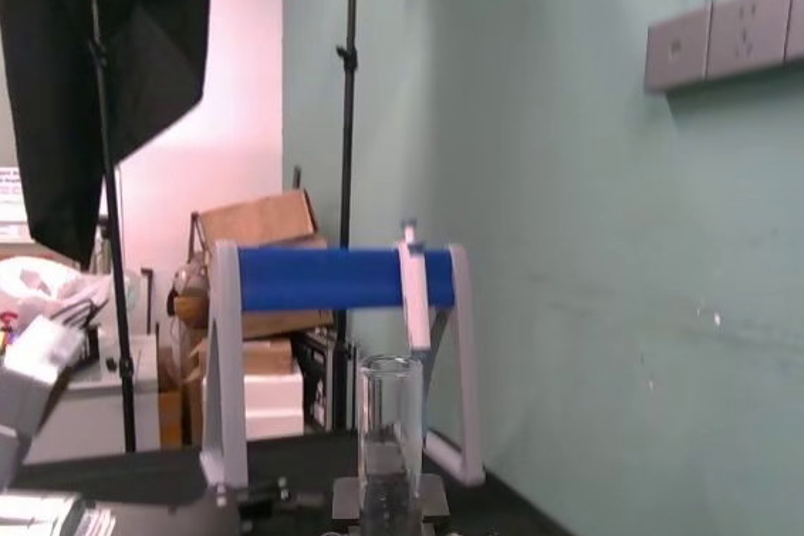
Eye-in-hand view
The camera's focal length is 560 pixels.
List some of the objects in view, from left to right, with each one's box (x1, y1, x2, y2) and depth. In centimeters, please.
1. cardboard box: [158, 347, 185, 449], 210.1 cm
2. cardboard box: [179, 328, 207, 446], 186.9 cm
3. cardboard box: [192, 338, 294, 375], 177.2 cm
4. cardboard box: [199, 191, 317, 250], 179.0 cm
5. blue and gray rack: [202, 226, 484, 488], 66.1 cm

